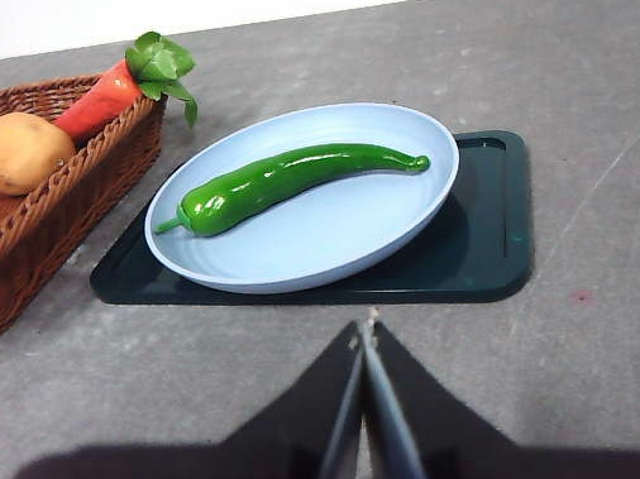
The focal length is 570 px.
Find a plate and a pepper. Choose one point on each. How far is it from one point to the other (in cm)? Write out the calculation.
Plate: at (338, 228), depth ≈ 34.6 cm
Pepper: at (243, 192), depth ≈ 35.4 cm
Gap in the image plane ≈ 6.3 cm
Depth gap = 35.4 - 34.6 = 0.8 cm
Distance = √(gap in the image plane² + depth gap²) = √(6.3² + 0.8²) = 6.4 cm
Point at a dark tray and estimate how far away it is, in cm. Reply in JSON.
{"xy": [471, 255], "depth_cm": 31.0}
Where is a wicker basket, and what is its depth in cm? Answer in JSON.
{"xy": [13, 240], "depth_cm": 30.7}
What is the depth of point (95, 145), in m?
0.377
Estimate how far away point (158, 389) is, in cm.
28.0
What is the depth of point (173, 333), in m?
0.311
